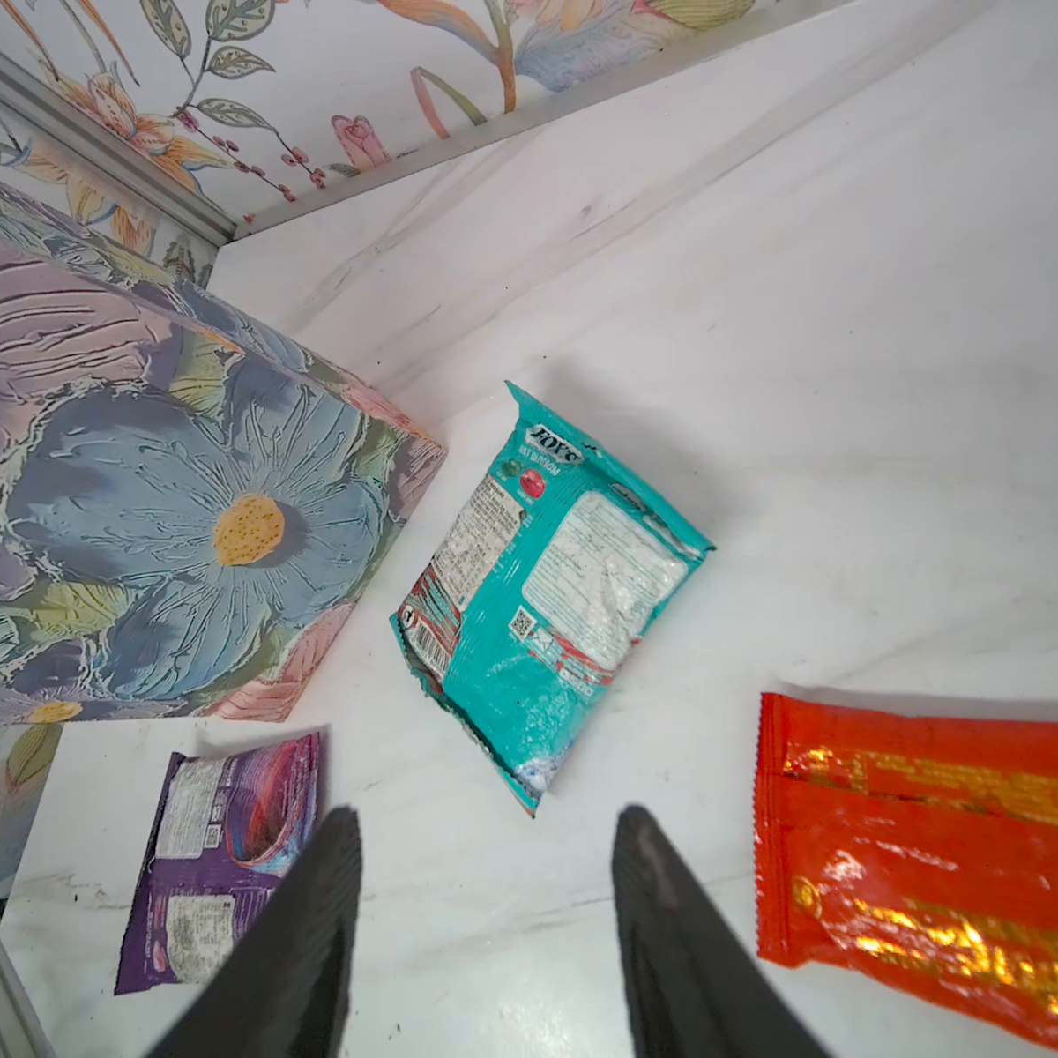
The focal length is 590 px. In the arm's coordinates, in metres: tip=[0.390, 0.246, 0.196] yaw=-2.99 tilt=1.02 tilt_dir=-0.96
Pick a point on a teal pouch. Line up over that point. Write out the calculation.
Teal pouch: at (569, 553)
Spot straight below the gripper: (750, 794)
Error right in the image ~ -0.052 m
Error up in the image ~ 0.094 m
Image right, in the arm's axes = (cos(yaw), sin(yaw)) = (cos(-2.99), sin(-2.99)) = (-0.989, -0.151)
Image up, in the arm's axes = (-sin(yaw), cos(yaw)) = (0.151, -0.989)
Move = error right * image right + error up * image up = -0.052 * (-0.989, -0.151) + 0.094 * (0.151, -0.989) = (0.066, -0.085) m
New position = tip + move = (0.390, 0.246) + (0.066, -0.085) = (0.456, 0.161) m
Distance to move = sqrt(0.066**2 + (-0.085)**2) = 0.108 m
Lined up already (within 0.02 m)? 0.108 >= 0.02, so no
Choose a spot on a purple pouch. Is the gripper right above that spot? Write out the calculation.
Purple pouch: at (234, 813)
Spot straight below the gripper: (750, 794)
Error right in the image ~ -0.307 m
Error up in the image ~ -0.013 m
Image right, in the arm's axes = (cos(yaw), sin(yaw)) = (cos(-2.99), sin(-2.99)) = (-0.989, -0.151)
Image up, in the arm's axes = (-sin(yaw), cos(yaw)) = (0.151, -0.989)
Move = error right * image right + error up * image up = -0.307 * (-0.989, -0.151) + (-0.013) * (0.151, -0.989) = (0.302, 0.059) m
New position = tip + move = (0.390, 0.246) + (0.302, 0.059) = (0.692, 0.305) m
Distance to move = sqrt(0.302**2 + 0.059**2) = 0.308 m
Lined up (within 0.02 m)? 0.308 >= 0.02, so no
